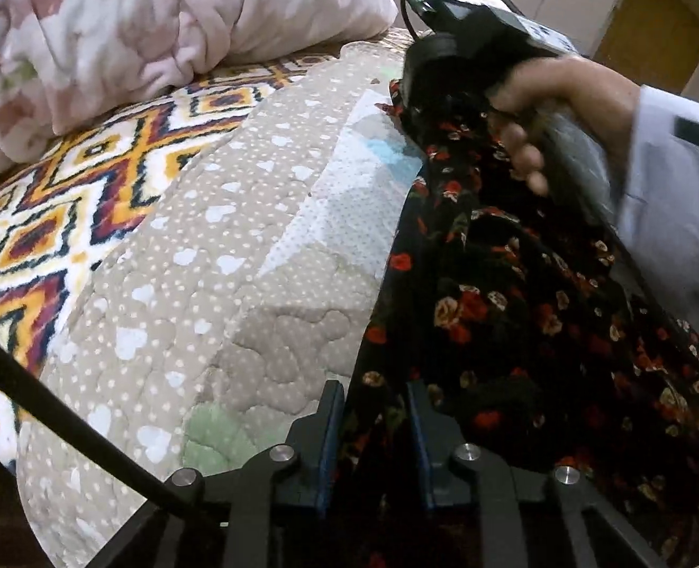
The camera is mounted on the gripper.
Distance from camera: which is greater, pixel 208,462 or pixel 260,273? Pixel 260,273
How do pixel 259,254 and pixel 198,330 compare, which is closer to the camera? Pixel 198,330
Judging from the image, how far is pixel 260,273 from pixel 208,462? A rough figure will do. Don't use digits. Nine centimetres
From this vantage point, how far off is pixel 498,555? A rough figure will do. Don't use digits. Four centimetres
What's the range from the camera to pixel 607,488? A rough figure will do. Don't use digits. Ten centimetres
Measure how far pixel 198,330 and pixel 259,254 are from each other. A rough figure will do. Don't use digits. Five centimetres
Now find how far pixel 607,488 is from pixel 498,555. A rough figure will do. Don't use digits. Thirteen centimetres
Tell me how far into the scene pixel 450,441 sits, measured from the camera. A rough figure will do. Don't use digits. Eight centimetres
